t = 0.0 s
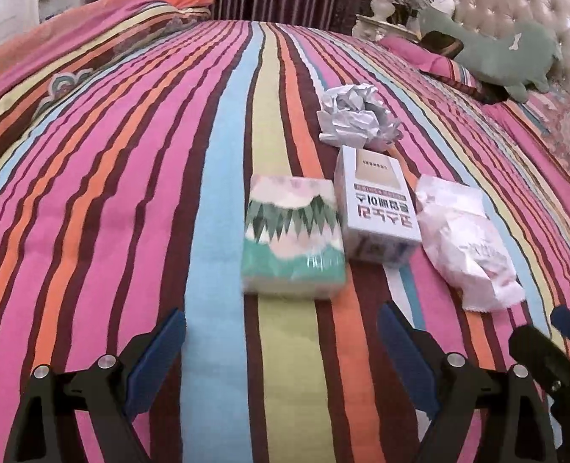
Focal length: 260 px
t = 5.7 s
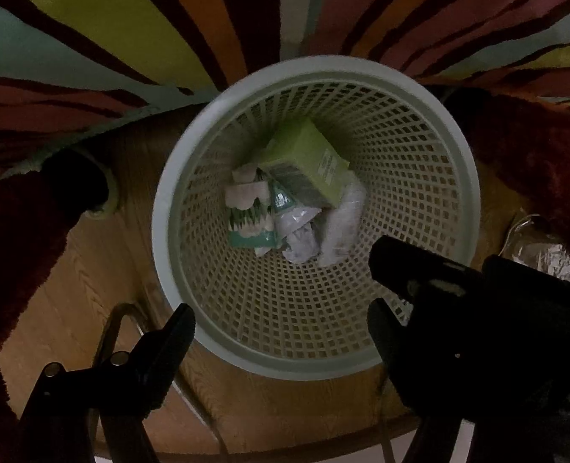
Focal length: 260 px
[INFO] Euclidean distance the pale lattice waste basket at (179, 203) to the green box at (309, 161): 13.7cm.
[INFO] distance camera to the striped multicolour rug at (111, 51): 7.5cm.
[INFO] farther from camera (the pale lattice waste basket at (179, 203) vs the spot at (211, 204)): The spot at (211, 204).
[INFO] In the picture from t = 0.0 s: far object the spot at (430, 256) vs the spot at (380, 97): The spot at (380, 97).
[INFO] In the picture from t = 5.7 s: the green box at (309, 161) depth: 24.1cm.
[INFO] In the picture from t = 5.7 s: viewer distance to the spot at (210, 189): 22.0cm.
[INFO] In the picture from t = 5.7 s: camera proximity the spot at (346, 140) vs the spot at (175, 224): The spot at (175, 224).
